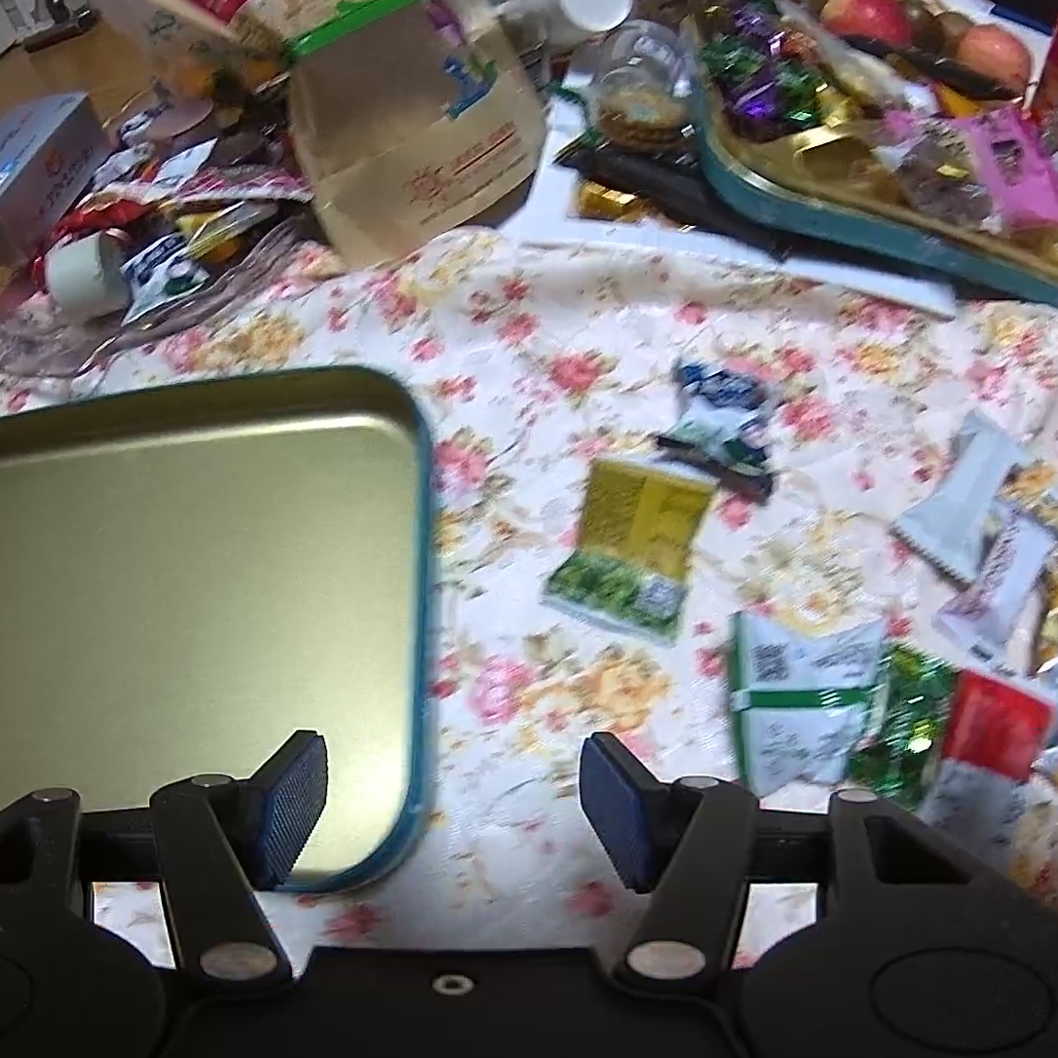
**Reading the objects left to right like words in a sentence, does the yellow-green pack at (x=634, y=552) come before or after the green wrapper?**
before

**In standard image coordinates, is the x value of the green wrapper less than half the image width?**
no

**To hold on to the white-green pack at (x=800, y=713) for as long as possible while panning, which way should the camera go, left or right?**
right

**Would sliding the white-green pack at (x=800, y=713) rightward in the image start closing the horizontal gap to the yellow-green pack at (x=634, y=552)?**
no

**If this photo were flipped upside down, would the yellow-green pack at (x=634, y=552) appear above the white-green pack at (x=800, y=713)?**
no

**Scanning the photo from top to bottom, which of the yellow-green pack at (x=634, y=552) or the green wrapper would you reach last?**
the green wrapper

